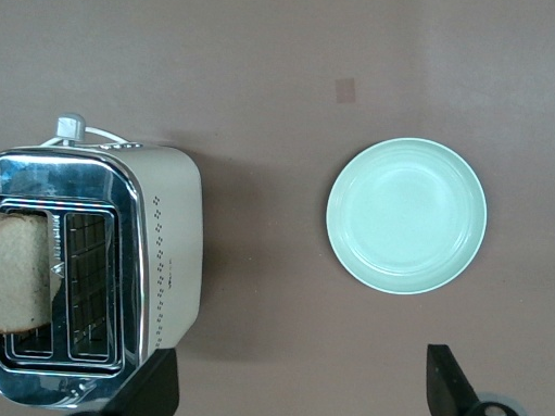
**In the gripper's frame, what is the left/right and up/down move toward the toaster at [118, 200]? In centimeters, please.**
The gripper should go 17.4 cm left and 4.2 cm up.

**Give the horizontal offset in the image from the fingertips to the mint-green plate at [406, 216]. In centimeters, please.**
That's 10.6 cm right.

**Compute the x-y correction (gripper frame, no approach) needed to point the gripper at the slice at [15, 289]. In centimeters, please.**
In the gripper frame, pointing the fingers straight at the slice at [15, 289] calls for a shift of 26.3 cm left and 3.5 cm down.

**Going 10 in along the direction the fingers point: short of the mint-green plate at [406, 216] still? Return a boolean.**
True

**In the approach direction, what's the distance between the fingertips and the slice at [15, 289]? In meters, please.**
About 0.193 m along the axis.

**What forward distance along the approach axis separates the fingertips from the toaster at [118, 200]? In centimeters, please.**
Something like 20.3 cm.

